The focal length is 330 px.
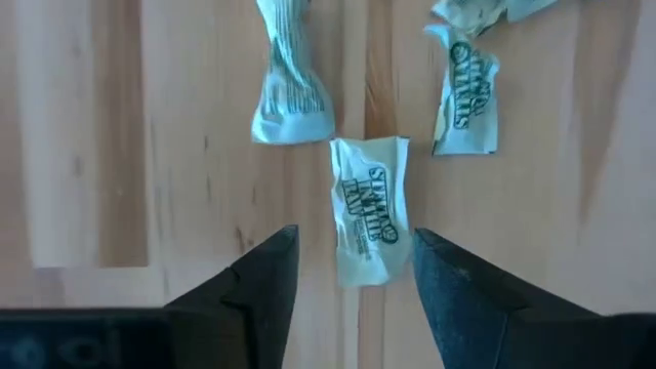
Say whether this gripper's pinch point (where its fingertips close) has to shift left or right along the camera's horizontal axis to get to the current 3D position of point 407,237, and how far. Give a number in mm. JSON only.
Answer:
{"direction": "right", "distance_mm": 22}

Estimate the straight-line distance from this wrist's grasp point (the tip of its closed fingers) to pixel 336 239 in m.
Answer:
0.035

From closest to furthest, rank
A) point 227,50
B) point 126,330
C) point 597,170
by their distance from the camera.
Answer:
1. point 126,330
2. point 227,50
3. point 597,170

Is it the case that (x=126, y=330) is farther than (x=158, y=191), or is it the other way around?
(x=158, y=191)

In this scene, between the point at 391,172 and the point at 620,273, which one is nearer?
the point at 391,172

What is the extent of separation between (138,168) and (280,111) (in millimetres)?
62

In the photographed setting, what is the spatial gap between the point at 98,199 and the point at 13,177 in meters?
0.032

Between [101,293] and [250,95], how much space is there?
103 mm

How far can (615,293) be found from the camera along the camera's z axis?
16.1 cm

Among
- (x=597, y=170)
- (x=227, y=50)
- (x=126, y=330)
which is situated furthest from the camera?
(x=597, y=170)

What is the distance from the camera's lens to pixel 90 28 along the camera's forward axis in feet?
0.418

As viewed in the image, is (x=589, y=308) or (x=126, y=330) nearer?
(x=126, y=330)

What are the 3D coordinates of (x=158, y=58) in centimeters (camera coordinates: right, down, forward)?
(-6.8, -5.1, 13.1)

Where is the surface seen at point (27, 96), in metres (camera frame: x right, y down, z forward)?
(-0.117, -0.035, 0.126)

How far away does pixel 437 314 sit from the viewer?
0.292 ft

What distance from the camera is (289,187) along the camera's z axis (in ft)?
0.462

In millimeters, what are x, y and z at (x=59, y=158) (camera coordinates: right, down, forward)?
(-107, -12, 130)

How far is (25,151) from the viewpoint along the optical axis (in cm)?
12.8

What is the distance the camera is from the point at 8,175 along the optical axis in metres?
0.128

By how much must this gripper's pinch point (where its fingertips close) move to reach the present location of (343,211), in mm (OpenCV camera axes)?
(-5, -9, 26)

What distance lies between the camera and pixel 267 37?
0.134 meters

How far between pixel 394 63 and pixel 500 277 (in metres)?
0.100

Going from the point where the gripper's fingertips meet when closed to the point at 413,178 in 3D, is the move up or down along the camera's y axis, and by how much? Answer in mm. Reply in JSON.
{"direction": "up", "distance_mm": 23}

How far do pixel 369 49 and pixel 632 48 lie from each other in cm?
12.4

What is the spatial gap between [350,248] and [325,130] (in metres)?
0.050

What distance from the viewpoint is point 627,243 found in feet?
0.523

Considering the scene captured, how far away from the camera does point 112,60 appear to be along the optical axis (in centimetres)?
12.9
